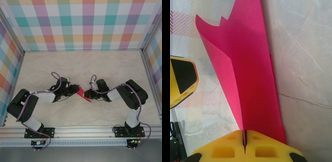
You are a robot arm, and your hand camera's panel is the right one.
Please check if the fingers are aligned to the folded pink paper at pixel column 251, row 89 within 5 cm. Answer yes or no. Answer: Yes
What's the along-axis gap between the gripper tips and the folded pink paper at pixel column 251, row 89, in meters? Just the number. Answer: 0.02
